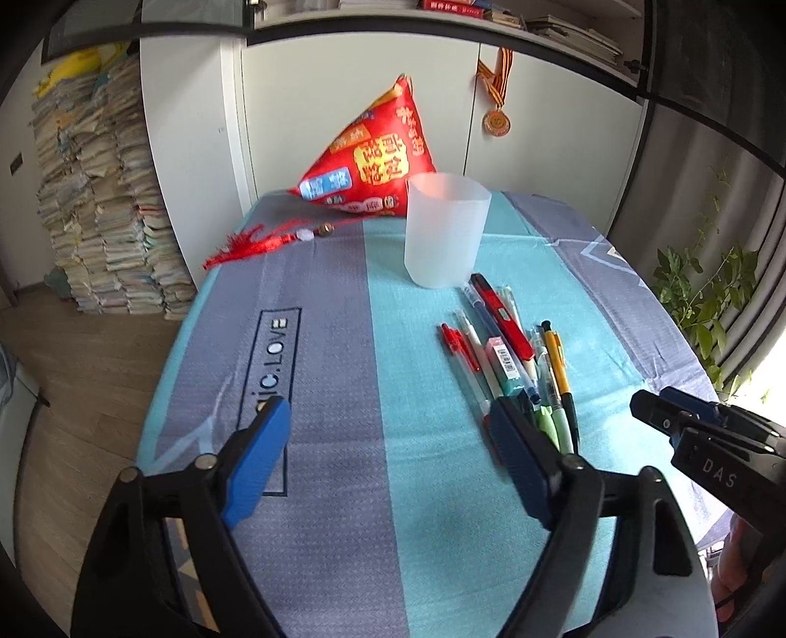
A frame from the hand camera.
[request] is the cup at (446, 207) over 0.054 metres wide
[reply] Yes.
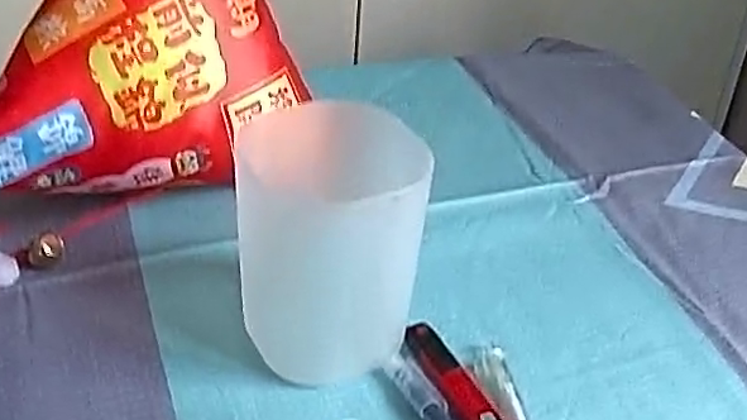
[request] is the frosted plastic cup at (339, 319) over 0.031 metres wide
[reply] Yes.
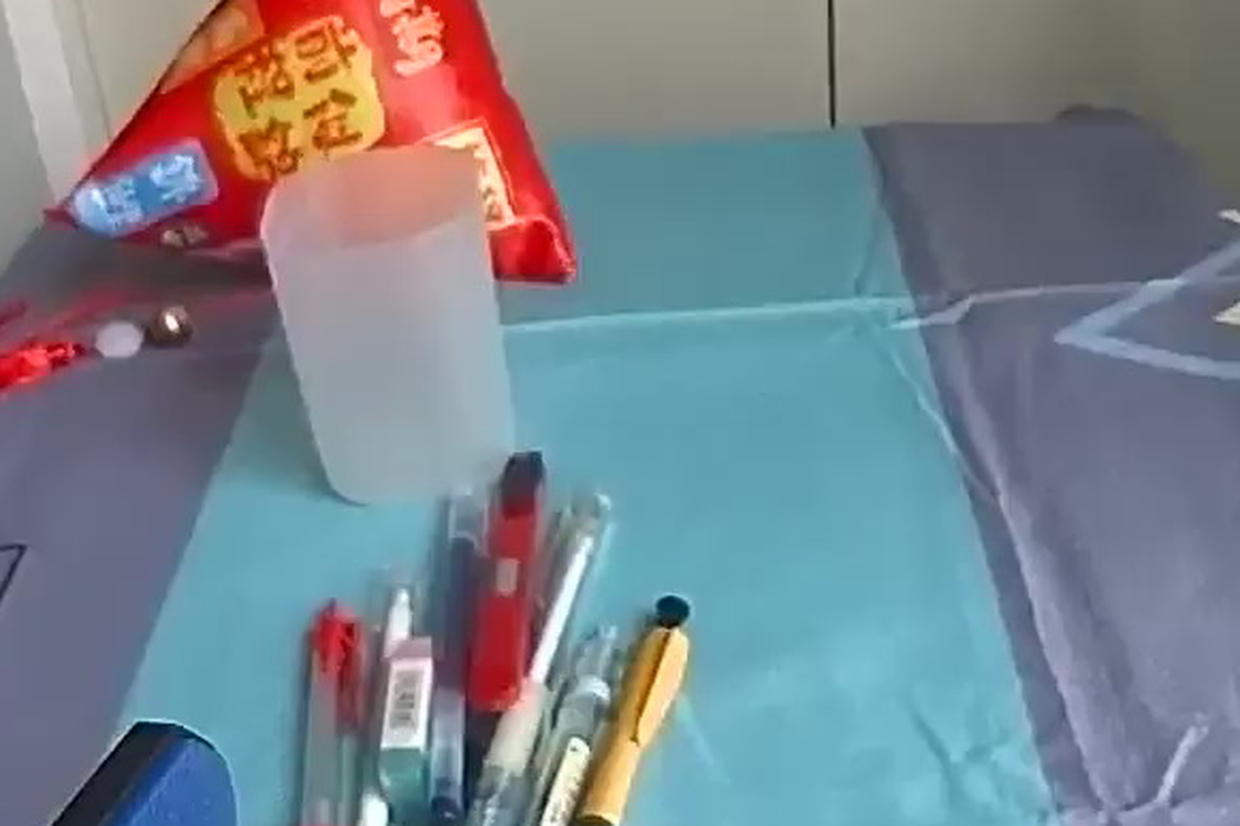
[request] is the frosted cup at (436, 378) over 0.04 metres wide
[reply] Yes.
